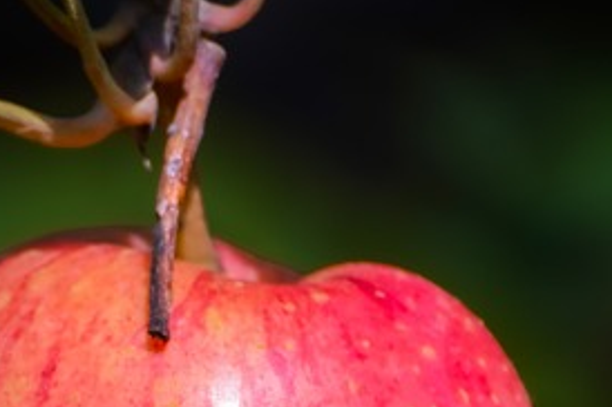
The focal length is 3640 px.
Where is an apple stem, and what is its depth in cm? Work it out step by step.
Pixel: (182, 188)
Opposite edges: (159, 338), (204, 39)
Apparent size = √((204 − 159)² + (338 − 39)²) = 302 px
Physical size ≈ 2.8 cm
Distance from the camera = focal length × physical size / apparent size = 3640 × 2.8 / 302 = 33.7 cm
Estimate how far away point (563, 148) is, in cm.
84.1
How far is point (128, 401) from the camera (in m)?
0.34
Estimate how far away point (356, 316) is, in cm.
34.9
